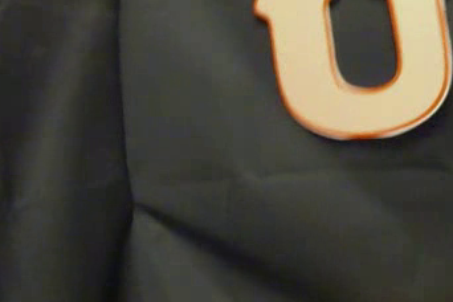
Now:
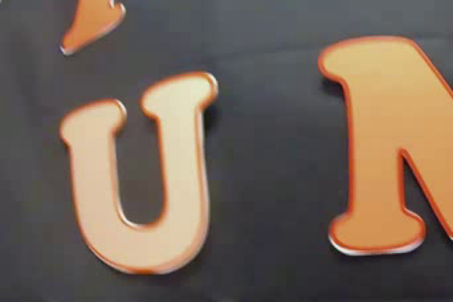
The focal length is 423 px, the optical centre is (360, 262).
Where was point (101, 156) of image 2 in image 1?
[313, 25]
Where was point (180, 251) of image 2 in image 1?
[418, 111]
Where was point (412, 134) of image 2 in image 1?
out of view
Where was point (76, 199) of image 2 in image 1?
[278, 70]
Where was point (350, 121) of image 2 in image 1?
out of view
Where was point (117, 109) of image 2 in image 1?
out of view
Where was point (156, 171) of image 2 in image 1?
[386, 35]
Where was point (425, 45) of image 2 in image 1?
out of view
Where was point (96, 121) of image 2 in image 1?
out of view
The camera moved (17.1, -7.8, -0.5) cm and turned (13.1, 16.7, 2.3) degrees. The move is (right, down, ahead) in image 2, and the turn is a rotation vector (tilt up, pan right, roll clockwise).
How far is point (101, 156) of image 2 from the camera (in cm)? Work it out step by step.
Same point in image 1: (313, 25)
Lens distortion: too large to triangulate
Depth by eye ≈ 56.2 cm
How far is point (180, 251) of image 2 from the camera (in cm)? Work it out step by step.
Same point in image 1: (418, 111)
Lens distortion: too large to triangulate
Depth by eye ≈ 58.4 cm
